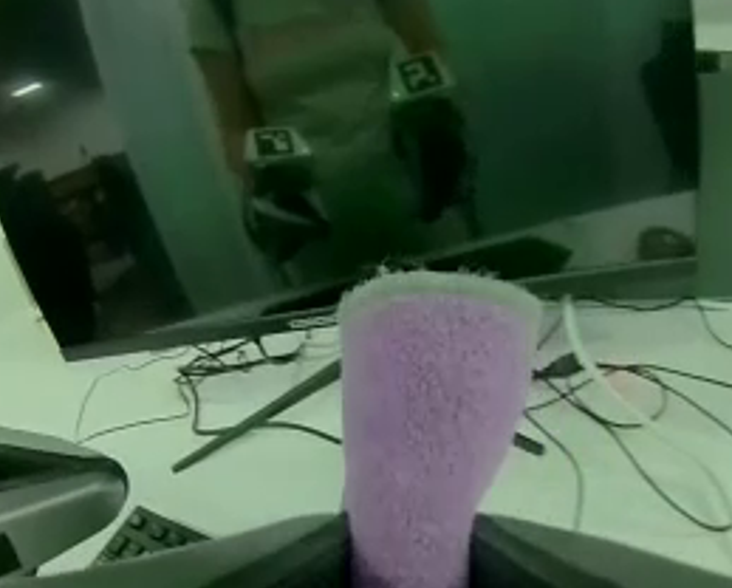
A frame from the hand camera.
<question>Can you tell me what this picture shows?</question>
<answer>A gripper holds up a fuzzy purple cloth in front of a dark monitor that reflects a person, with cables scattered over a white desk.</answer>
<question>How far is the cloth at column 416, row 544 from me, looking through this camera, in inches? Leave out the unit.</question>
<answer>3.2</answer>
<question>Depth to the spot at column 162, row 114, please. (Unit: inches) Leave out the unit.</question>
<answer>11.9</answer>
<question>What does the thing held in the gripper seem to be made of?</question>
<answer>It seems to be made of a soft, fuzzy fabric.</answer>
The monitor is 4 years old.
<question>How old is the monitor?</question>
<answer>4 years old</answer>
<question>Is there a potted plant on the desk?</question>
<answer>No, there is no potted plant on the desk.</answer>
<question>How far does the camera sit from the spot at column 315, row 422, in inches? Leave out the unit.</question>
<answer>15.8</answer>
